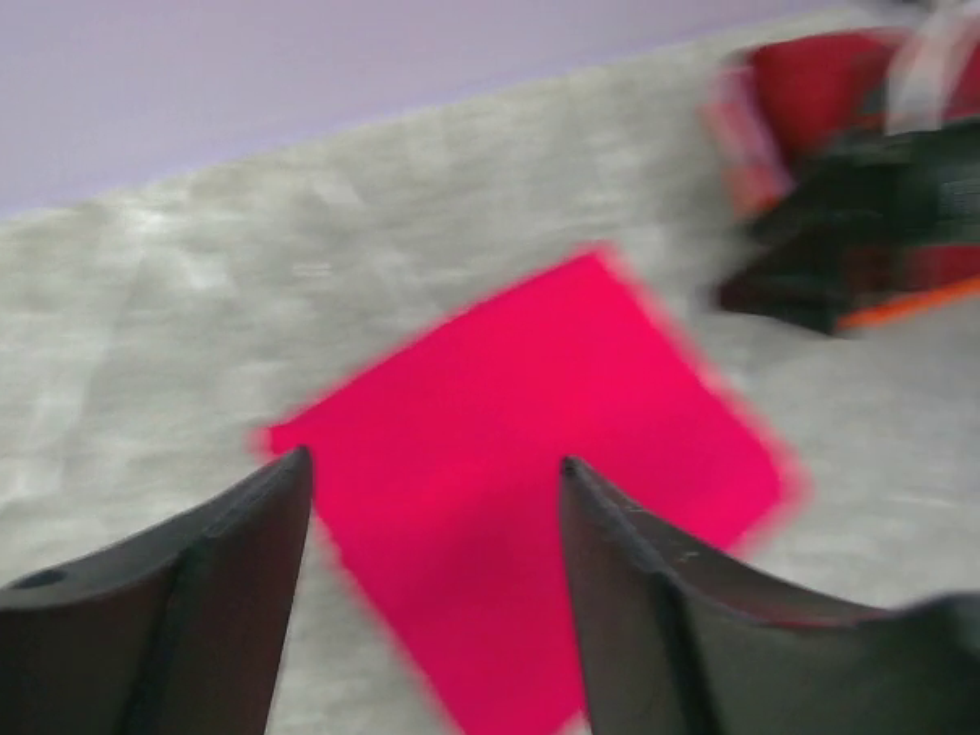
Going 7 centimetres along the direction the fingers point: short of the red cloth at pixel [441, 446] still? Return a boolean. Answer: true
